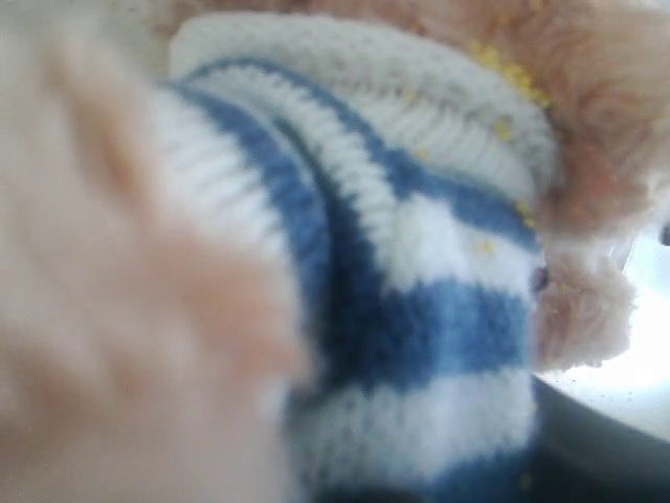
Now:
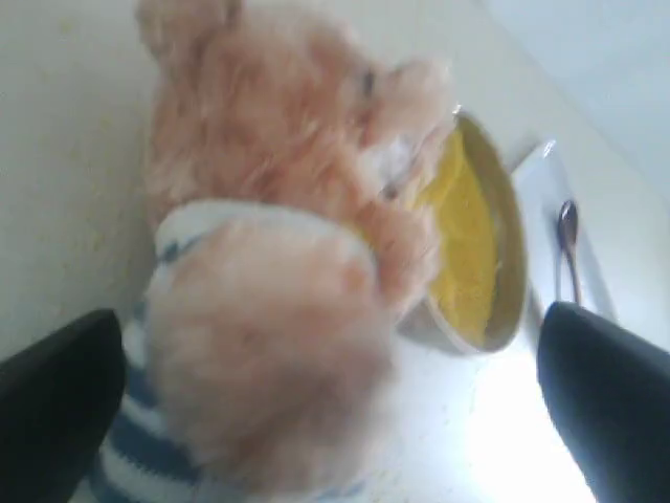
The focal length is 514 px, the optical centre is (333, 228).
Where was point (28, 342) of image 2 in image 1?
out of view
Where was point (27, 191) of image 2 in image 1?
out of view
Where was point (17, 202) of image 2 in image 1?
out of view
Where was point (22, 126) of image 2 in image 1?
out of view
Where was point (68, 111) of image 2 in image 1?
out of view
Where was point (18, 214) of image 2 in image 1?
out of view
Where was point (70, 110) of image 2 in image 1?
out of view
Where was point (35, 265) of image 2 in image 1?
out of view
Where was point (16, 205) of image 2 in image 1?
out of view
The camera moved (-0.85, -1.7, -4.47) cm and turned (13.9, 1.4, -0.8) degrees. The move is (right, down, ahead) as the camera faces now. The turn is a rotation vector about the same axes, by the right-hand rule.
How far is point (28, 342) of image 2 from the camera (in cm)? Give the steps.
Same point in image 1: out of view, so can't triangulate
Estimated depth: about 18.6 cm
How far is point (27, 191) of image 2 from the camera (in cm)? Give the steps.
Same point in image 1: out of view, so can't triangulate
Estimated depth: about 19.9 cm
